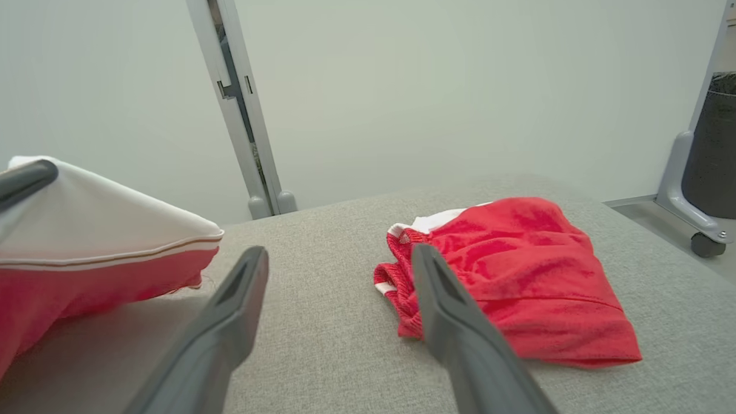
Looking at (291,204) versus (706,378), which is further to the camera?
(291,204)

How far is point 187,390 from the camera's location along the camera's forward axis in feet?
0.197

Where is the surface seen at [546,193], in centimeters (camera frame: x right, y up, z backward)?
(22.8, 1.6, -49.9)

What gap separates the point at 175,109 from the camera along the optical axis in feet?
2.378

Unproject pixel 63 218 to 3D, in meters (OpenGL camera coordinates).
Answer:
(-0.147, -0.005, -0.159)

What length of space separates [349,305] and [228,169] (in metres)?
0.592

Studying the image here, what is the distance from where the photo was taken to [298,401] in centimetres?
24.7

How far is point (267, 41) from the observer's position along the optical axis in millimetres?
713

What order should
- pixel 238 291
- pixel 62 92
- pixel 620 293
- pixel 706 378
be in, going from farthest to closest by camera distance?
pixel 62 92, pixel 620 293, pixel 706 378, pixel 238 291

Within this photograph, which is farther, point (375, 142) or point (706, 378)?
point (375, 142)

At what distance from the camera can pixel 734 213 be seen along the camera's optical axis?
37.99 inches

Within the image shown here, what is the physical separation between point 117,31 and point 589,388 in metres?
0.856

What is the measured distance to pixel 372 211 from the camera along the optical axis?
0.473 m

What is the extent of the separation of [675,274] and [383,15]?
0.623 m

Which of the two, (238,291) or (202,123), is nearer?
(238,291)

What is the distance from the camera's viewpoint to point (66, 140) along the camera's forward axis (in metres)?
0.696

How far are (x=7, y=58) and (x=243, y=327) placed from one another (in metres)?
0.898

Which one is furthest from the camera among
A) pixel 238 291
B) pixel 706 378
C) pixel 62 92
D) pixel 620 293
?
pixel 62 92

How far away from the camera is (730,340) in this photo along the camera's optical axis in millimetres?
276

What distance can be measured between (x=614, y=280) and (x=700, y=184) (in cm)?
84.7

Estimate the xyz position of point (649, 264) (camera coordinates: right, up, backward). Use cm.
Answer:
(25.9, -5.3, -35.9)

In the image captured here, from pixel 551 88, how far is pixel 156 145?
85.9cm

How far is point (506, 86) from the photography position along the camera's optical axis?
82.7cm
